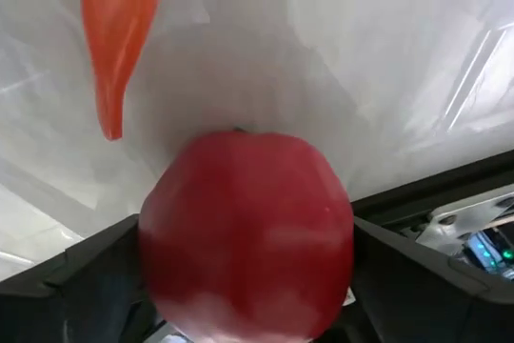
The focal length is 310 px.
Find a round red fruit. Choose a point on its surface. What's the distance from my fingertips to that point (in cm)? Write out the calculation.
Where the fingertips would meet: pixel (248, 225), depth ≈ 10.9 cm
Round red fruit: pixel (245, 191), depth ≈ 7.9 cm
Forward = object depth − fingertip depth = 7.9 − 10.9 = -3.0 cm
Right of the fingertips ≈ -0.4 cm
Down from the fingertips ≈ -1.4 cm
Total distance = √(forward² + right² + down²) = √((-3.0)² + (-0.4)² + (-1.4)²) = 3.3 cm
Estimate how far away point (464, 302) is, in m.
0.060
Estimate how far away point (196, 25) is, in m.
0.077
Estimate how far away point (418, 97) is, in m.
0.123
